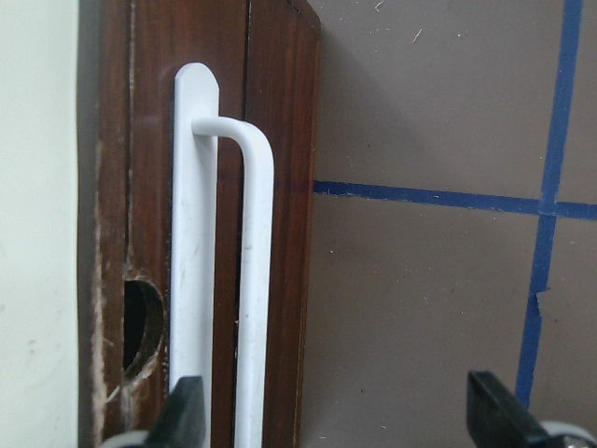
depth to the surface at column 381, row 63: 12.0 in
the surface at column 200, row 28 distance to camera: 7.0 in
lens-to-surface at column 361, row 208 distance: 12.5 in
the surface at column 125, row 202 or the surface at column 523, row 208 in front: the surface at column 125, row 202
the surface at column 393, row 48 → the surface at column 523, row 208 length: 5.5 in
the surface at column 90, row 275 distance to camera: 5.4 in
the surface at column 393, row 48 depth from viewpoint: 11.8 in
Euclidean the surface at column 361, row 208–the surface at column 90, row 275: 8.4 in
